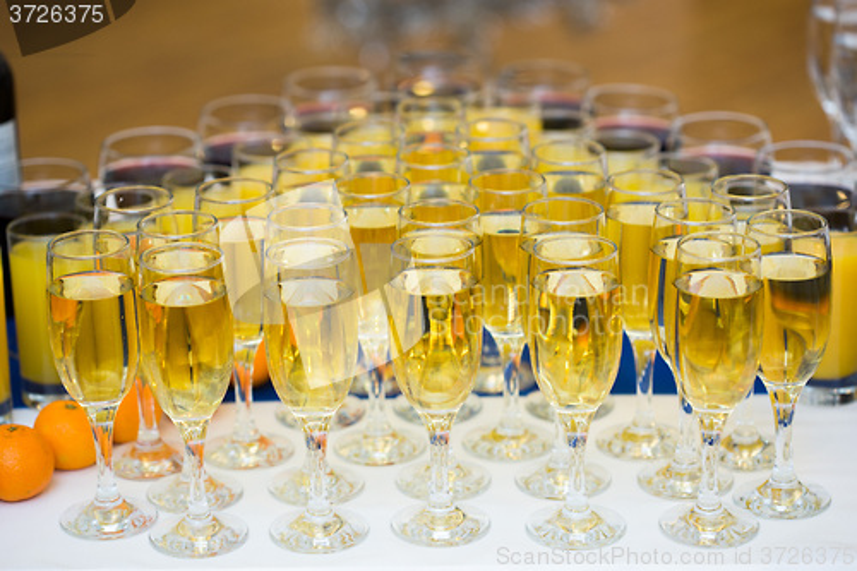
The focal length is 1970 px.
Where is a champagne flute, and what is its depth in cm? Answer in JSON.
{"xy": [312, 362], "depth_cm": 117.3}
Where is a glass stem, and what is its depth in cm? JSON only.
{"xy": [784, 432], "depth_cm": 125.7}
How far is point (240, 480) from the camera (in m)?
1.308
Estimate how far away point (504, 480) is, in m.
1.298
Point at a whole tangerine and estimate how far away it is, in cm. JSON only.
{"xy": [67, 434], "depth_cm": 129.9}
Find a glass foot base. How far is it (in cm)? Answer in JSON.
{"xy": [575, 528], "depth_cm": 121.8}
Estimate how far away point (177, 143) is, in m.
1.655
